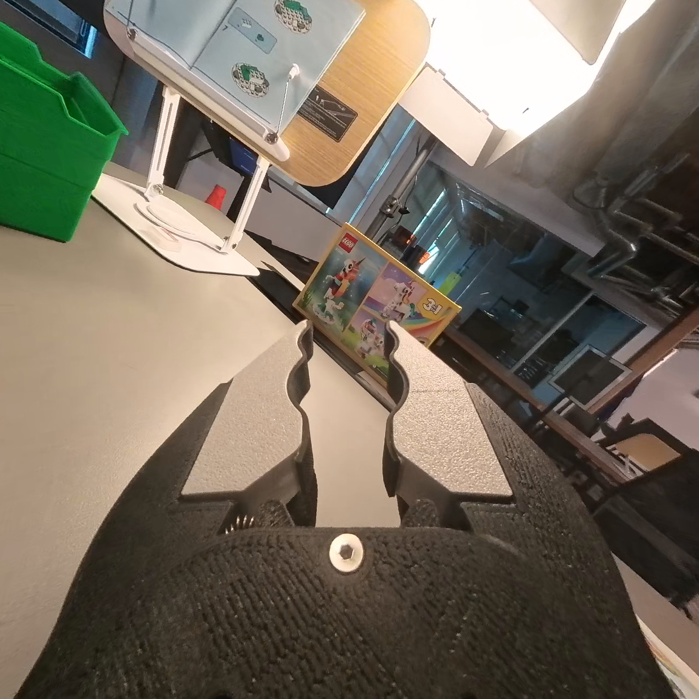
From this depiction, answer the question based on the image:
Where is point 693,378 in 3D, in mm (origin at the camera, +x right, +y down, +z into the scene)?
(5707, 474, 4863)

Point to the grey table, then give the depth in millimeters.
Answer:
(94, 340), 181 millimeters

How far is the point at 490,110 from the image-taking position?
510 millimetres

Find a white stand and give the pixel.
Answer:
(181,234)

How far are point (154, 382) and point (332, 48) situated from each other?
0.405 metres

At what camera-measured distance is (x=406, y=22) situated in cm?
33.1

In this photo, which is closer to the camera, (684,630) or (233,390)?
(233,390)

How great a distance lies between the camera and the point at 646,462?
1911 mm

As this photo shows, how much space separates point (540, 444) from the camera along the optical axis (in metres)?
2.434

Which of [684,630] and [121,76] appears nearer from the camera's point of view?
[684,630]

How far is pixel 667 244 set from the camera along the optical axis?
344.6 cm

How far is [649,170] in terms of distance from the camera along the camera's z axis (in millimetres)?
2749

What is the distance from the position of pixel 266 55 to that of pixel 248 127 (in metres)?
0.089

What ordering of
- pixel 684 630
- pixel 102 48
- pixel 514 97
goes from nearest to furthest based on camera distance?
pixel 684 630 → pixel 514 97 → pixel 102 48

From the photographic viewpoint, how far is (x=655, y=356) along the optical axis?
12.450 feet

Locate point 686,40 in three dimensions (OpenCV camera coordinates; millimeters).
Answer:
(2022, -1854, 1760)

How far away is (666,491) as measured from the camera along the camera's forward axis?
4.557 feet

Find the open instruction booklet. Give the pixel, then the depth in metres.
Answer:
[242, 52], 0.332 metres

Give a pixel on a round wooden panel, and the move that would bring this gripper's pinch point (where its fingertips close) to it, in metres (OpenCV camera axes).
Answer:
[363,87], offset (0.016, -0.286, 0.182)

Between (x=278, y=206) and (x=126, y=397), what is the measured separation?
3.966m

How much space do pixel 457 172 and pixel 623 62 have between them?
2.456 meters
